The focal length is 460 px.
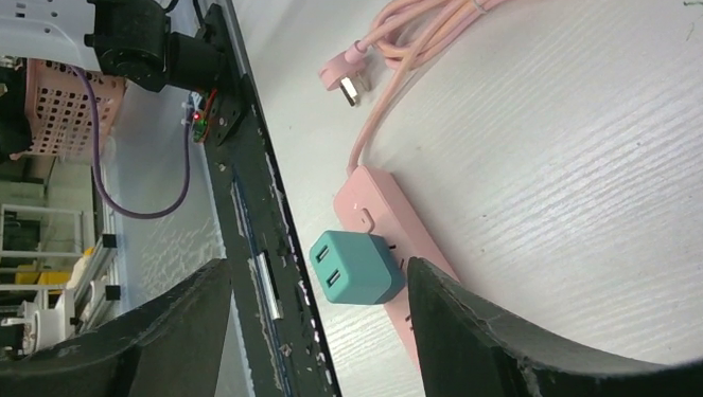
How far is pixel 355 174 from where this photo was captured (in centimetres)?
32.8

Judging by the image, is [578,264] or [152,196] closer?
[578,264]

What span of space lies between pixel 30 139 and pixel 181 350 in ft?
3.165

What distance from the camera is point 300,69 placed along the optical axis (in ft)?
1.458

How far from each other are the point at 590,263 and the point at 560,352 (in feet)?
0.587

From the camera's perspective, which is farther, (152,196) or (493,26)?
(152,196)

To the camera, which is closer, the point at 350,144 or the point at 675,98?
the point at 675,98

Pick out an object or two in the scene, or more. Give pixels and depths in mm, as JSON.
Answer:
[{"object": "teal plug", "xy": [355, 267], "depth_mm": 261}]

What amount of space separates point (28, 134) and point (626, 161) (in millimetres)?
973

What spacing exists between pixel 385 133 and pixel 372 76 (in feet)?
0.168

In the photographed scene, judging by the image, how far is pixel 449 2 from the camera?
11.85 inches

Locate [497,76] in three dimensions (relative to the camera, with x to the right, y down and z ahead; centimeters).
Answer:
(8.8, -7.3, 28.4)

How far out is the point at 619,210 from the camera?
22.7cm

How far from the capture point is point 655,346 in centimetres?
20.9

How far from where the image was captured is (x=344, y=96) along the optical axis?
39.0cm

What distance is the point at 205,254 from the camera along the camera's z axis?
549 mm

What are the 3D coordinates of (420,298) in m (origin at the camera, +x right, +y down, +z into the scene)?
(0.019, 0.028, 0.130)

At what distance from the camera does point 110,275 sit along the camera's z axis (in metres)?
0.851
